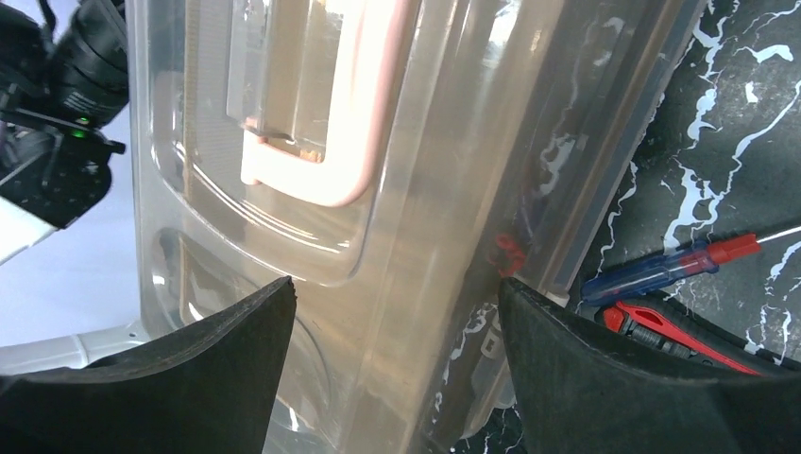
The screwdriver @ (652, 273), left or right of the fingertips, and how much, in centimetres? Right by 17.1 cm.
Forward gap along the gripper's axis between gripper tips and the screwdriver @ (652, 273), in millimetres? 63 mm.
